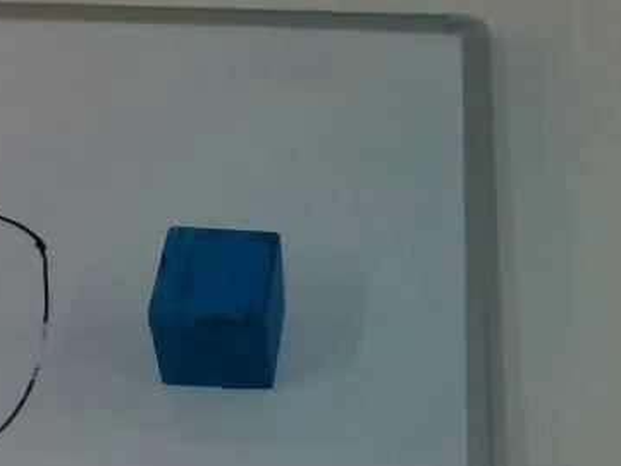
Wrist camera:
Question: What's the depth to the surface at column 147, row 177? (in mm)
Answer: That's 562 mm.

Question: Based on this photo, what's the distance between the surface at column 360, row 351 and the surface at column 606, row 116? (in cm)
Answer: My estimate is 21.9 cm.

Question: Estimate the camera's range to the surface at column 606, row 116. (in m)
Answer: That's 0.589 m.

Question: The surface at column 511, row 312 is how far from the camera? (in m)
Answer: It's roughly 0.492 m from the lens.

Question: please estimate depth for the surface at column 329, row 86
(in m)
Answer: About 0.608 m.

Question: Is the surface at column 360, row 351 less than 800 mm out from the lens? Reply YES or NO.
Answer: YES.

